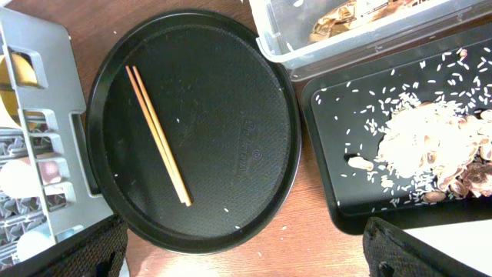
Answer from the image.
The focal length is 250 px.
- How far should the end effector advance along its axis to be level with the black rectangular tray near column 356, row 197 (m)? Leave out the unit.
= 0.19
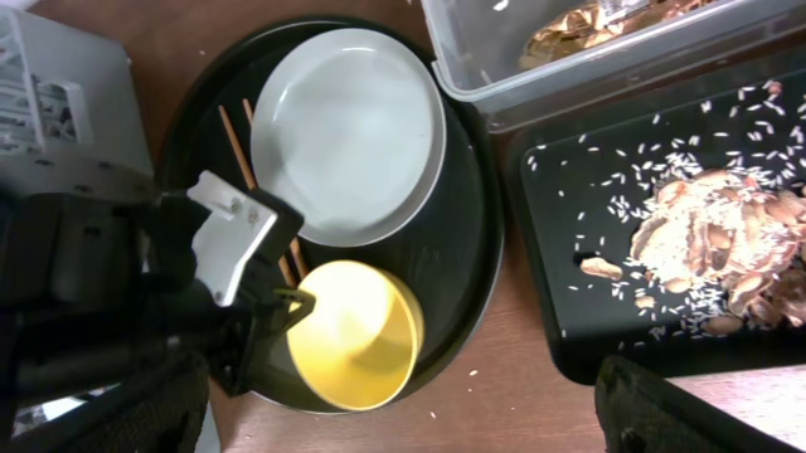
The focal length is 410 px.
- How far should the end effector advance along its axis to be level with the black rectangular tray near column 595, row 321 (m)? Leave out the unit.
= 0.18
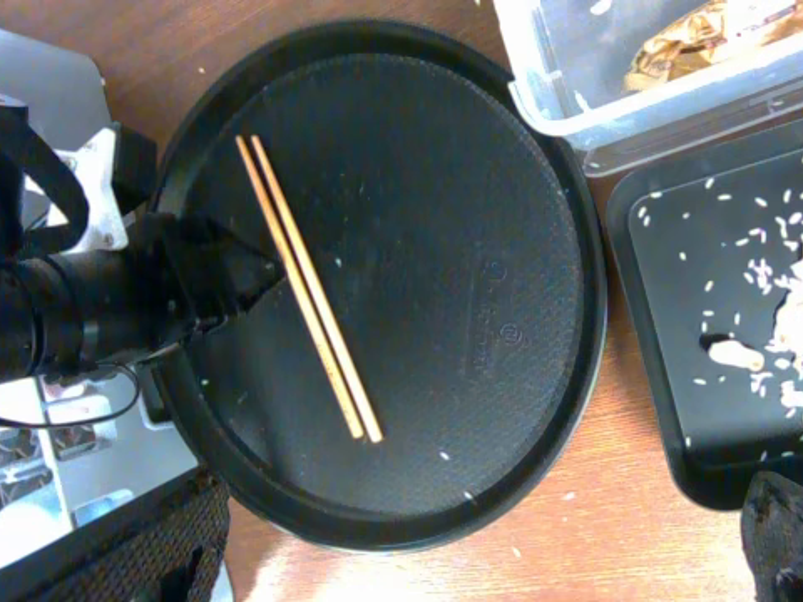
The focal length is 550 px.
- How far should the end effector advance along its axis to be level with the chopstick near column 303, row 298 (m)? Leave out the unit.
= 0.29
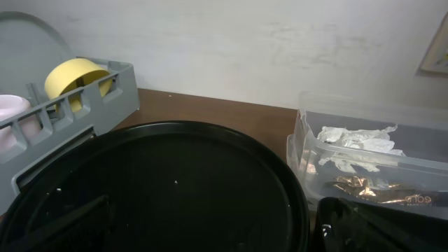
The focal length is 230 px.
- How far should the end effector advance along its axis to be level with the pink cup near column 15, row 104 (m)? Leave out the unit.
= 0.21
